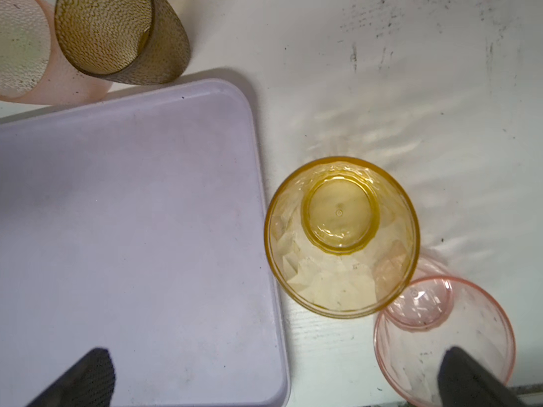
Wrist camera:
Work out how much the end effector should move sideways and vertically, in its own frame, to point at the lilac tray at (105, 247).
Left 6.1 inches; down 4.3 inches
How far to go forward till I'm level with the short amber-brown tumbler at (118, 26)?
Around 9.0 inches
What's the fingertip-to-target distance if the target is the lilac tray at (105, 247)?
Around 10.5 inches
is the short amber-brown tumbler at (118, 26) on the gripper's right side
No
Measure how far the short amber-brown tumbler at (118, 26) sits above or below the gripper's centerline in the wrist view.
Up 2.6 inches
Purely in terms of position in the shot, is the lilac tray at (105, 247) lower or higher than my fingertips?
Higher
